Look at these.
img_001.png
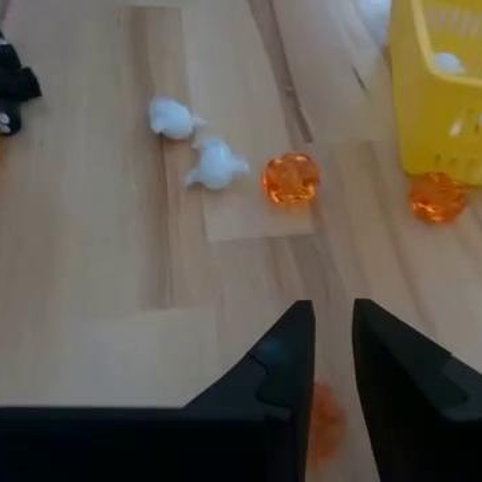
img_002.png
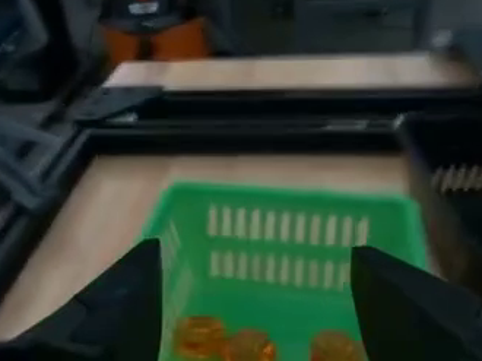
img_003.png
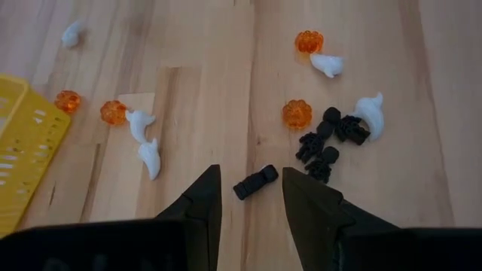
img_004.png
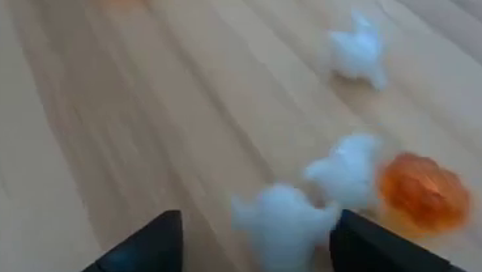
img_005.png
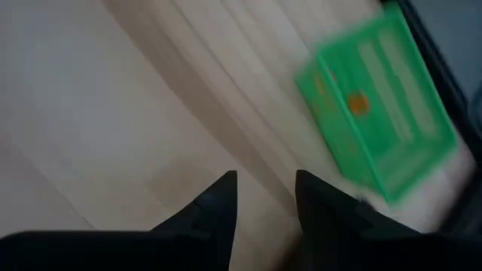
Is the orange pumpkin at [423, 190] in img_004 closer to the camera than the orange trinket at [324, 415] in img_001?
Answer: yes
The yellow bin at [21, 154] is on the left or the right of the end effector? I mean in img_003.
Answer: left
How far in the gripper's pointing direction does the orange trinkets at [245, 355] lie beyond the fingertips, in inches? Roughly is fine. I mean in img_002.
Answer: approx. 3 in
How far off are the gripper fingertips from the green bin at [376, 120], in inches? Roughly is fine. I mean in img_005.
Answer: approx. 9 in
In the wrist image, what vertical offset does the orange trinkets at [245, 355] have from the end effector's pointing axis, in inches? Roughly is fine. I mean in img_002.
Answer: down: 3 in
